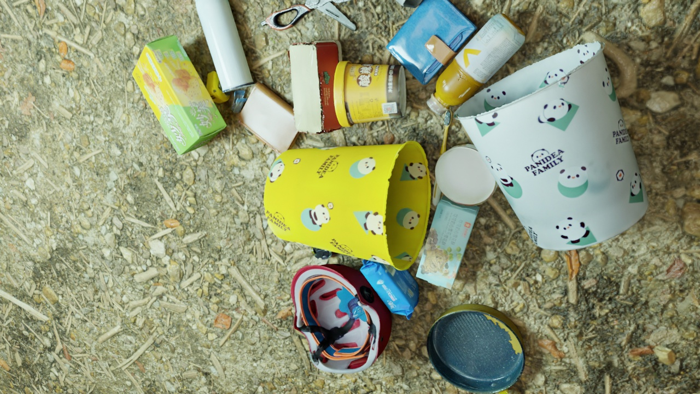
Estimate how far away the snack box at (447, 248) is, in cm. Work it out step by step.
Endpoints: (459, 204), (432, 284)
Physical span ≈ 16.4 cm
Span in the image = √((459 - 432)² + (284 - 204)²) = 84 px
Focal length ≈ 500 px
Distance from the camera = focal length · physical span / span in the image = 500 · 16.4 / 84 = 97.6 cm
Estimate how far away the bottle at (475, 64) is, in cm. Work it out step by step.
Endpoints: (513, 23), (430, 110)
Physical span ≈ 20.3 cm
Span in the image = √((513 - 430)² + (110 - 23)²) = 120 px
Distance from the camera = focal length · physical span / span in the image = 500 · 20.3 / 120 = 84.6 cm
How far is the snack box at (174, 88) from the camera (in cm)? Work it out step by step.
Endpoints: (147, 43), (204, 143)
Physical span ≈ 24.3 cm
Span in the image = √((204 - 147)² + (143 - 43)²) = 115 px
Distance from the camera = focal length · physical span / span in the image = 500 · 24.3 / 115 = 105.7 cm
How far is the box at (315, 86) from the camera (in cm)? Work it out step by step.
Endpoints: (314, 41), (321, 133)
Physical span ≈ 17.4 cm
Span in the image = √((321 - 314)² + (133 - 41)²) = 92 px
Distance from the camera = focal length · physical span / span in the image = 500 · 17.4 / 92 = 94.6 cm
